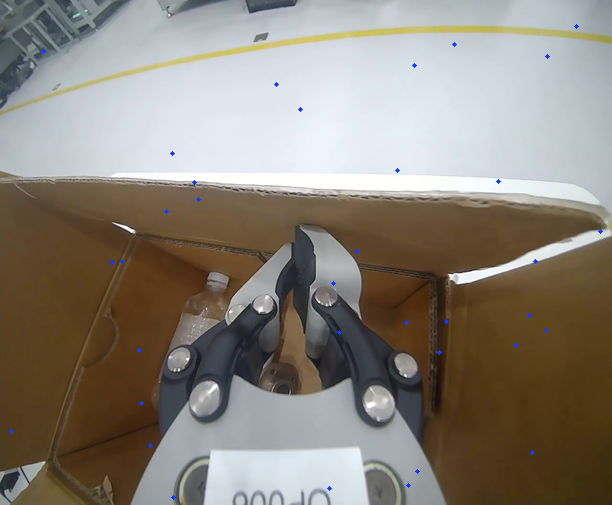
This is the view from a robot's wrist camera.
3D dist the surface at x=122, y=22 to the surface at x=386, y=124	4.2 m.
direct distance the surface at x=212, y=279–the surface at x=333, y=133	1.2 m.
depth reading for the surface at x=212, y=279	0.3 m.
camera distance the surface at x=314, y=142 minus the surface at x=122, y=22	-1.6 m.
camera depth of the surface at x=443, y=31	1.4 m.
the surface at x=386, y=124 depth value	1.2 m.
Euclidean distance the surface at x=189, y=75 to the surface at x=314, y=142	1.4 m.
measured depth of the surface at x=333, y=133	1.3 m.
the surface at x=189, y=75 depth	1.8 m.
